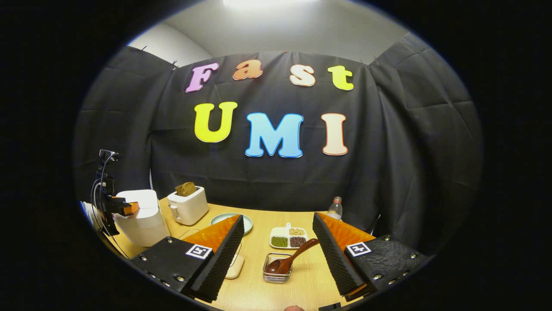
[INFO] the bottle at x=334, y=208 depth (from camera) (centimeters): 46
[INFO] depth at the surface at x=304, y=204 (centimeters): 81
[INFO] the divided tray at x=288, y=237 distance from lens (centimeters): 48
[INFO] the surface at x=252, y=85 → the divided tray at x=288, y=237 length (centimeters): 102
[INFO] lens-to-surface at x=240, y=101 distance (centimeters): 83
